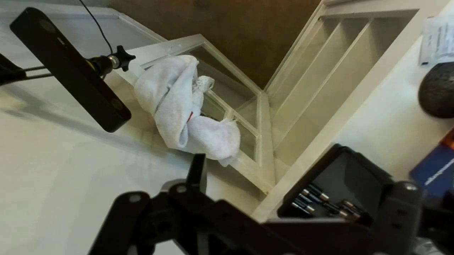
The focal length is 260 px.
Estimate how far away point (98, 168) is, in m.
0.490
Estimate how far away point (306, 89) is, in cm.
102.0
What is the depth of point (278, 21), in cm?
135.9
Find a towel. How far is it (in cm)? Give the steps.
Position in the image: (171, 89)
Opposite edges: (157, 62), (224, 165)
Size in pixels = √((224 − 157)² + (165 − 62)²) = 123 px
Real size ≈ 28.3 cm
Depth = focal length × real size ÷ size in pixels = 260 × 28.3 ÷ 123 = 59.8 cm
